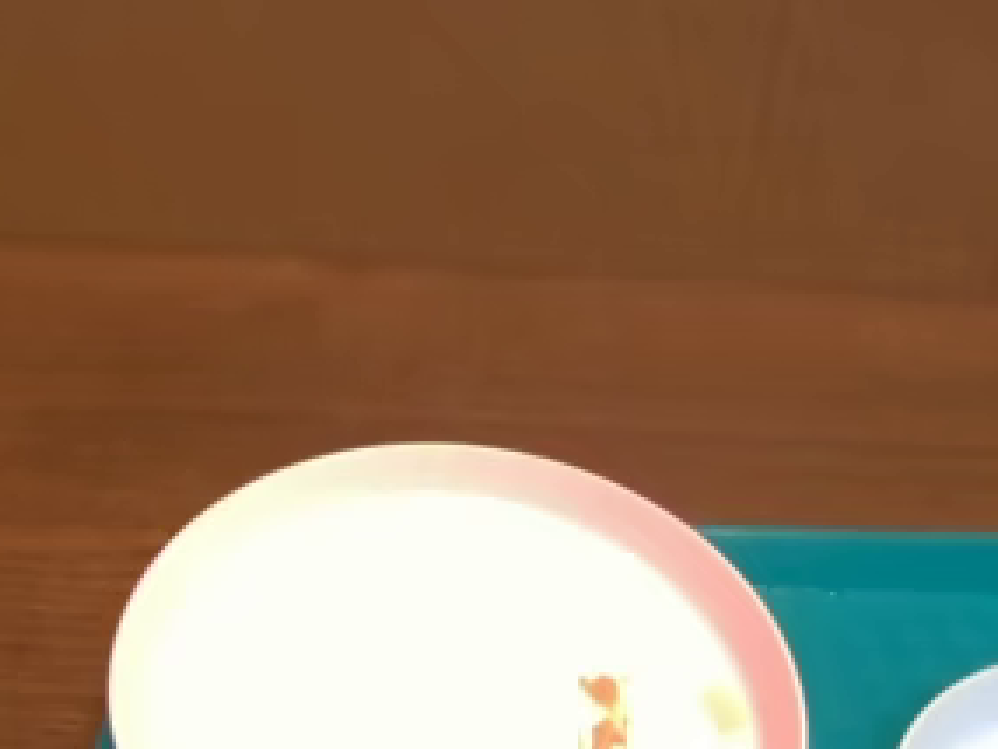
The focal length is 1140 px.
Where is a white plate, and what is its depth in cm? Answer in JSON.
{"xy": [383, 610], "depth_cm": 35.2}
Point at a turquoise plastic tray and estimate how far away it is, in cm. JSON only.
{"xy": [905, 610], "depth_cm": 38.3}
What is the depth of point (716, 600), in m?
0.340
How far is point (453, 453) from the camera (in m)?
0.381
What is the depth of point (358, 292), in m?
0.583
